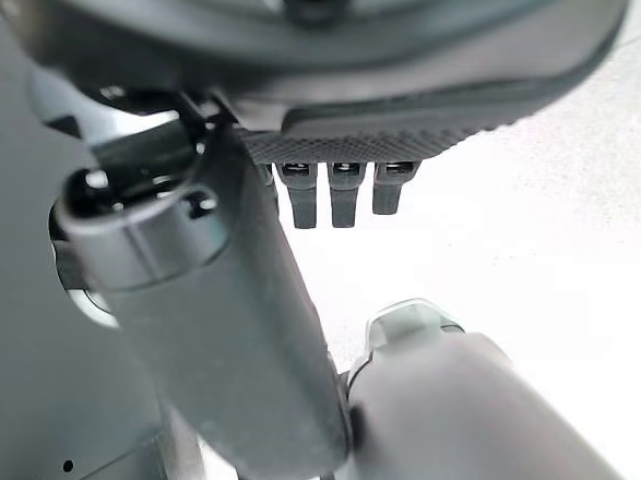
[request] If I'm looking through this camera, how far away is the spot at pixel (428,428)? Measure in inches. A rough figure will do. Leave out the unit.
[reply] 3
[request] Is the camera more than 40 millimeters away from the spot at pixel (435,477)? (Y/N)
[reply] Y
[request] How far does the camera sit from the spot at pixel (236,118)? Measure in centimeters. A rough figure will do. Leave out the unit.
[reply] 6
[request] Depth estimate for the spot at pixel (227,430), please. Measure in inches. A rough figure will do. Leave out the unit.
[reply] 3
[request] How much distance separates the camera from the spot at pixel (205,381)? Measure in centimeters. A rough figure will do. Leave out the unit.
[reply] 6
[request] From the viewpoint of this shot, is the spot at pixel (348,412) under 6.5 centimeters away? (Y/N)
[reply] N
